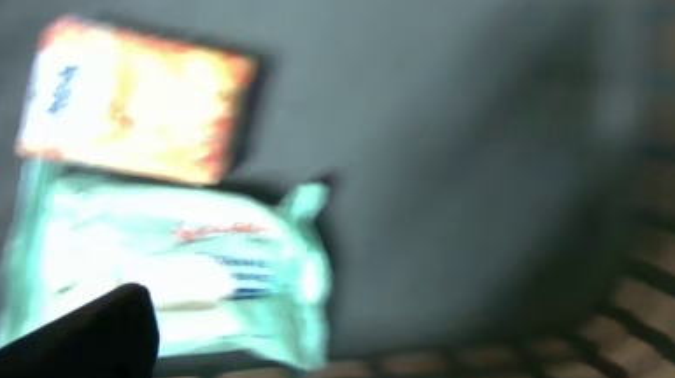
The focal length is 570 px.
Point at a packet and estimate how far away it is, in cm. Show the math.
Pixel: (221, 254)
Edge pixels: (8, 253), (328, 275)
Size in the image = √((328 - 8)² + (275 - 253)²) = 321 px
True size ≈ 12.5 cm
Distance from the camera = focal length × true size / size in the image = 570 × 12.5 / 321 = 22.2 cm
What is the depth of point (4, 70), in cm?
23.2
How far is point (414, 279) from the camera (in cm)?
28.0
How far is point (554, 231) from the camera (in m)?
0.298
